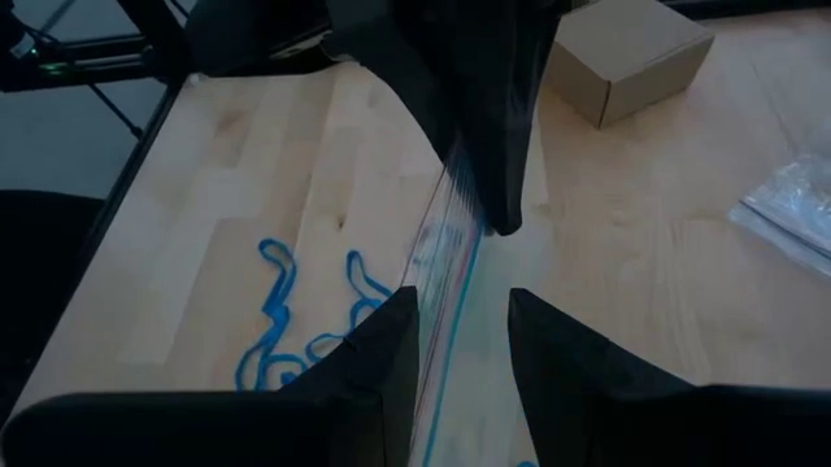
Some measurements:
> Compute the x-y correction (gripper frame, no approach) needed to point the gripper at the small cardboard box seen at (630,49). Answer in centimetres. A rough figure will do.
Right: 17 cm and up: 8 cm
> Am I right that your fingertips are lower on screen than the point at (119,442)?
No
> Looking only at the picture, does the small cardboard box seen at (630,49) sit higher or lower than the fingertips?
Higher
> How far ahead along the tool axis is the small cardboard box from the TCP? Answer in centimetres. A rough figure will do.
29 cm
